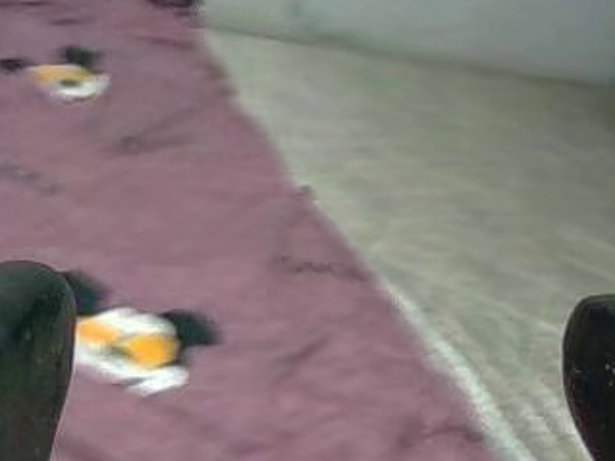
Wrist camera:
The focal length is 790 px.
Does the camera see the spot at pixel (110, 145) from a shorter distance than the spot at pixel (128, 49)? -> yes
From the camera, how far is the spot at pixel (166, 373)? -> 0.580 m
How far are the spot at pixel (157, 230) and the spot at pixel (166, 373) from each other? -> 0.194 m
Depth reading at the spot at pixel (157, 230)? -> 0.738 m
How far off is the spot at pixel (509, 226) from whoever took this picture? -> 1.035 m
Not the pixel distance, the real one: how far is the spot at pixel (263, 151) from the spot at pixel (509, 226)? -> 0.343 m
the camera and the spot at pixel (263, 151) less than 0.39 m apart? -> no
